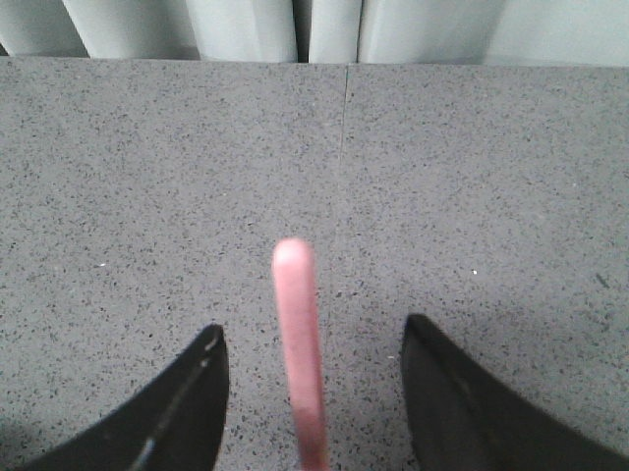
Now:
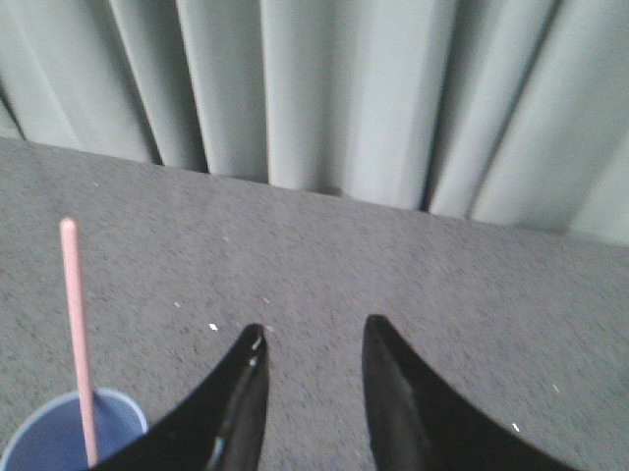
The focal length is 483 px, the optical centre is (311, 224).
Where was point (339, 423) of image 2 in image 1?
hidden
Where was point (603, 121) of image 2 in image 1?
out of view
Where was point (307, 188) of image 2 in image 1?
[140, 54]
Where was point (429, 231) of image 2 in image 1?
[308, 88]
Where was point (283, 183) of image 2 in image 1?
[104, 52]
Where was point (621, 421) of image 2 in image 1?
[556, 298]
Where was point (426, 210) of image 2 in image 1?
[302, 58]
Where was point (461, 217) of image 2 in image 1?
[346, 61]
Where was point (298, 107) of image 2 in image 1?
out of view
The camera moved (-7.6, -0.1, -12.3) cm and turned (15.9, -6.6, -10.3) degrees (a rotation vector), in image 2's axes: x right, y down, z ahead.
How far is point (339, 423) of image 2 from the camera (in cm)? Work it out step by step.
Match in image 1: hidden, so can't triangulate
Depth ≈ 37.9 cm
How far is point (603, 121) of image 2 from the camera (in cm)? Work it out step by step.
Match in image 1: out of view, so can't triangulate
Depth ≈ 45.9 cm
